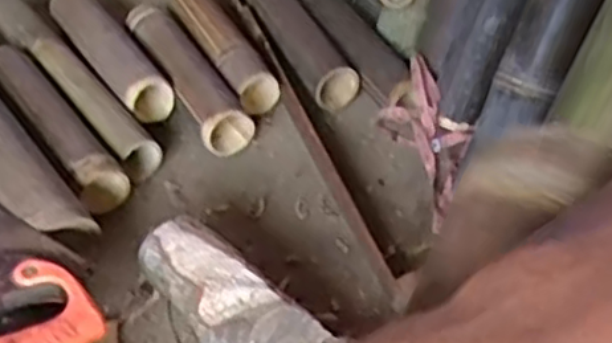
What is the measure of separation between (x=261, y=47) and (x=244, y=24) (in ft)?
0.182

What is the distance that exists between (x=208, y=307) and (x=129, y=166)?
8.84 inches

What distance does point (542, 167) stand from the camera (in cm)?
27.1

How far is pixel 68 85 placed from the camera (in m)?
0.889

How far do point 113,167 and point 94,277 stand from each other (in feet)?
0.357

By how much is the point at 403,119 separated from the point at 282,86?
0.141 metres

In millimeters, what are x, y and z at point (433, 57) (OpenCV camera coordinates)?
(151, -134, 965)

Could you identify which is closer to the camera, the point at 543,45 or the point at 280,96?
the point at 543,45

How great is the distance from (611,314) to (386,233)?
24.25 inches

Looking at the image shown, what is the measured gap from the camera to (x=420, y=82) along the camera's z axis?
90.8cm

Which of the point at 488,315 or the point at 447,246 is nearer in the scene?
the point at 488,315

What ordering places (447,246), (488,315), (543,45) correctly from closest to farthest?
(488,315), (447,246), (543,45)

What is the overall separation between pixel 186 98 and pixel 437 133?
0.904ft

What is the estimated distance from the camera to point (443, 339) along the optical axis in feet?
0.674

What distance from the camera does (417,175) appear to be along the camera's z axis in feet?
2.862

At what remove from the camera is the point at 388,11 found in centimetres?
99.4

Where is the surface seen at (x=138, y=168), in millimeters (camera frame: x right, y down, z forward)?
(-169, -3, 834)

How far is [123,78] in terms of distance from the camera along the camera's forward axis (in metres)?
0.888

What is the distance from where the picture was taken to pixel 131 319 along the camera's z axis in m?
0.710

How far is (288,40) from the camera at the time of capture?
38.91 inches

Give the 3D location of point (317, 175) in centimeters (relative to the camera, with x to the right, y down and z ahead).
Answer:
(1.2, 0.4, 86.1)

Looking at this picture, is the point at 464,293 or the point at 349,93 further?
the point at 349,93

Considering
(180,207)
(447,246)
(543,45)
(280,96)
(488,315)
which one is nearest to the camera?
(488,315)
